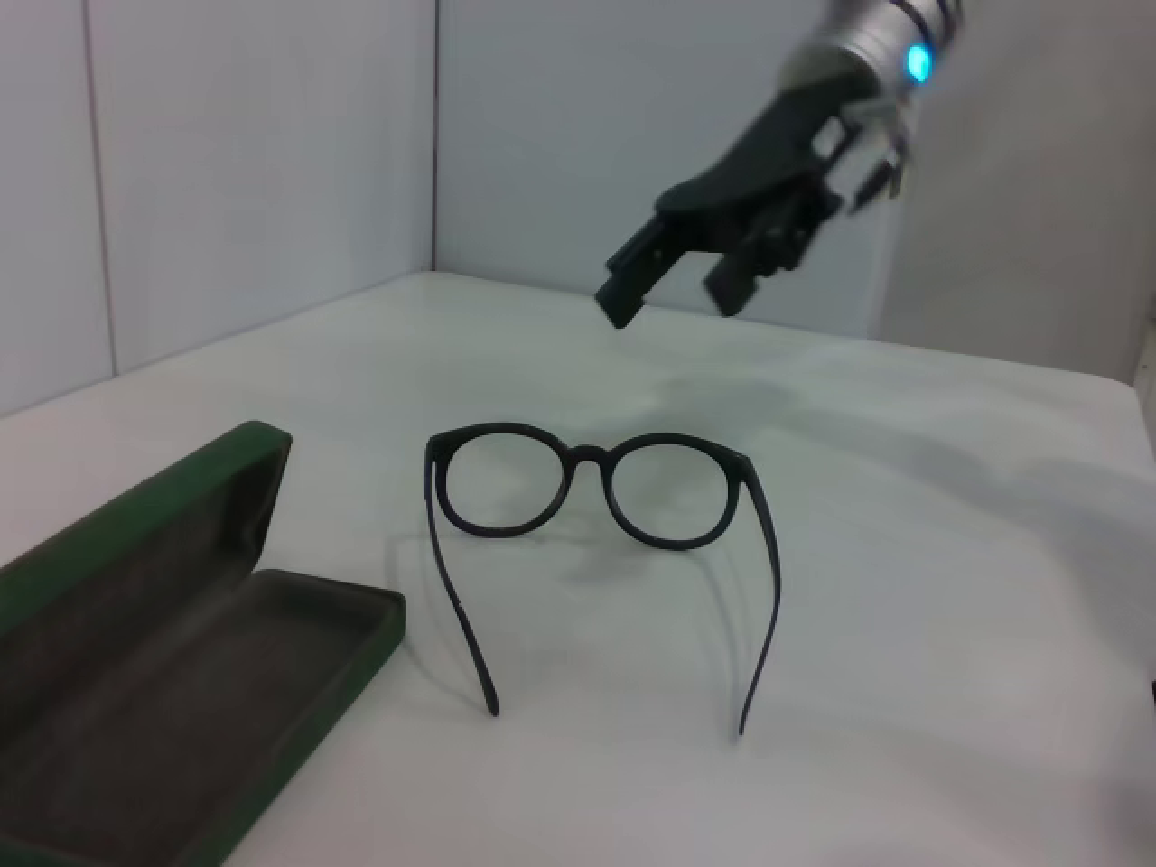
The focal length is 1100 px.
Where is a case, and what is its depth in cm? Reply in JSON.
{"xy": [165, 671], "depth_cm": 37.4}
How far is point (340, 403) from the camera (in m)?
0.657
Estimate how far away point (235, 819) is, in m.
0.310
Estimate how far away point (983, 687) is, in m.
0.416
